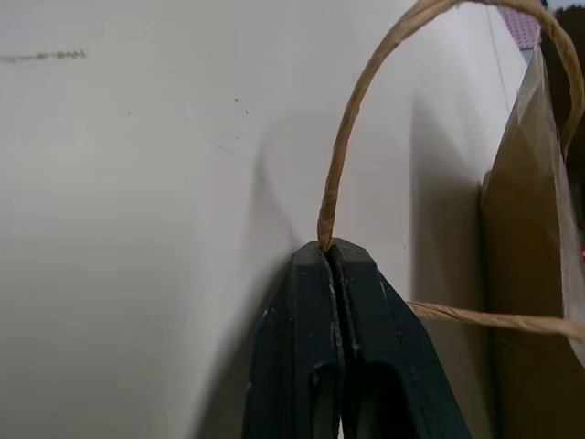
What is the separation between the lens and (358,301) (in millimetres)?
66

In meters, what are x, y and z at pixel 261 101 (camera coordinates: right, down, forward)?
(-0.008, -0.036, 0.109)

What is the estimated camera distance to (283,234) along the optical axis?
0.102 m

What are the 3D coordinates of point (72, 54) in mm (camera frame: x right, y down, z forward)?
(-45, -35, 74)

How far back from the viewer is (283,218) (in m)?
0.104

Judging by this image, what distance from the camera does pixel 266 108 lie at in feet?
0.359

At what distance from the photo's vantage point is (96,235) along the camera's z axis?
70mm

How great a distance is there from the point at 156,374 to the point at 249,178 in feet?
0.172

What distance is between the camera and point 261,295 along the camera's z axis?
0.304ft

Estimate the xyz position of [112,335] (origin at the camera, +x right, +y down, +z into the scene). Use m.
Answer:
(-0.033, 0.022, 0.068)

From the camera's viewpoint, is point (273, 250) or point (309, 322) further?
point (273, 250)

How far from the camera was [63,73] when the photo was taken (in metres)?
0.072

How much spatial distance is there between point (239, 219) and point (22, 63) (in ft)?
0.179

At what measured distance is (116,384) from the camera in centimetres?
6.6

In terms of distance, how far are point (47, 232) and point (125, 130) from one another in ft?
0.089

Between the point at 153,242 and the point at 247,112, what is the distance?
0.048 metres

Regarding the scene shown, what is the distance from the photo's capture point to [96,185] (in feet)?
0.237

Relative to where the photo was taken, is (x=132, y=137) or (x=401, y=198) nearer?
(x=132, y=137)

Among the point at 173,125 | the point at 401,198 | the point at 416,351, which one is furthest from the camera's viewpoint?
the point at 401,198

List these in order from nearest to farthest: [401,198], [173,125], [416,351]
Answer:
[416,351], [173,125], [401,198]

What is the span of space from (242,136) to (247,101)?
12mm

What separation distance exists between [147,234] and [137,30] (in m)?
0.050

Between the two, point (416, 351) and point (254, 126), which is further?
point (254, 126)
